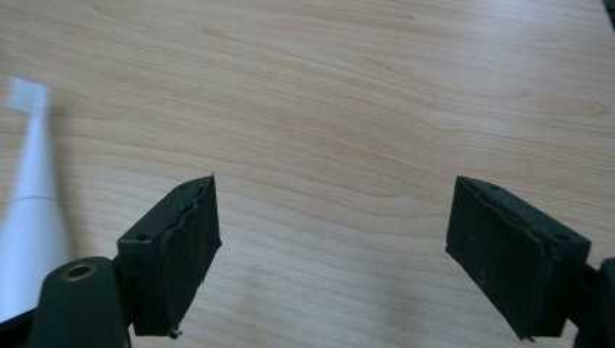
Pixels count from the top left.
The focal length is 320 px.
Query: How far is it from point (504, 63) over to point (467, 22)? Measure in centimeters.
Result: roughly 4.6 centimeters
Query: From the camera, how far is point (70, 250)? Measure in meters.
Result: roughly 0.128 meters
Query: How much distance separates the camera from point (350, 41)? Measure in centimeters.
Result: roughly 21.3 centimeters
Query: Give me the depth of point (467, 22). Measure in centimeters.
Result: roughly 22.6 centimeters
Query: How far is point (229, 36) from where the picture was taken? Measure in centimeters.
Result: roughly 21.5 centimeters
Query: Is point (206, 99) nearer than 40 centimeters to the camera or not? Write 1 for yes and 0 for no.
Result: 1
